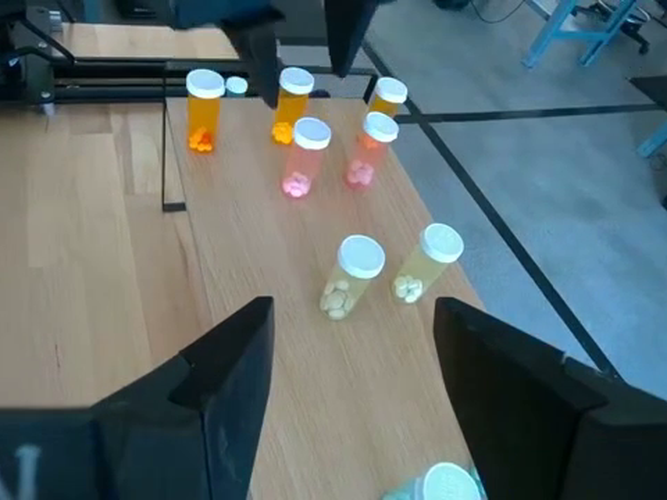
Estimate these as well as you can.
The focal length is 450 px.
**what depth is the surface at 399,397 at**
roughly 27.7 centimeters

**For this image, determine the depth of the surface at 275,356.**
roughly 27.1 centimeters

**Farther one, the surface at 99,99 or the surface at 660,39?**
the surface at 660,39

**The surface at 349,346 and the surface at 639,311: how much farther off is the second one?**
roughly 159.3 centimeters

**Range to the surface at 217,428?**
roughly 7.2 centimeters

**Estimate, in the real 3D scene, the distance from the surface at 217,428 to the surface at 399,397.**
roughly 22.2 centimeters

